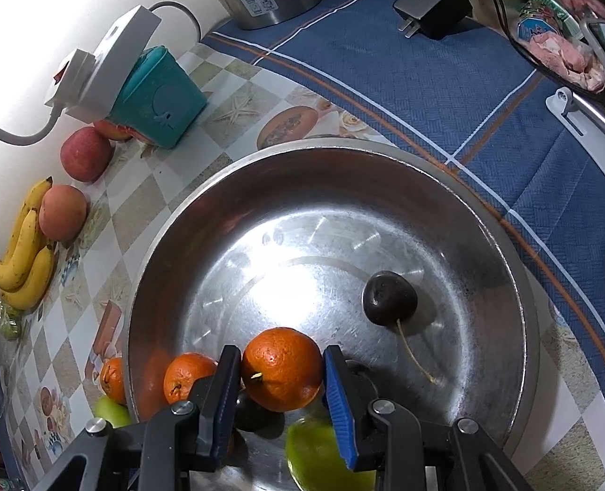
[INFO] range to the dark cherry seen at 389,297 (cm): 12.4
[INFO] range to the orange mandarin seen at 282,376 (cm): 10.4
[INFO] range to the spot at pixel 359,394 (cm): 8.2
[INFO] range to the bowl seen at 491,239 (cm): 10.7
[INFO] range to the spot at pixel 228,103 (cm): 24.5
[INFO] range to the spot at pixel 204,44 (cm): 32.6
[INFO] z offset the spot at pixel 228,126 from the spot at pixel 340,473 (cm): 13.9
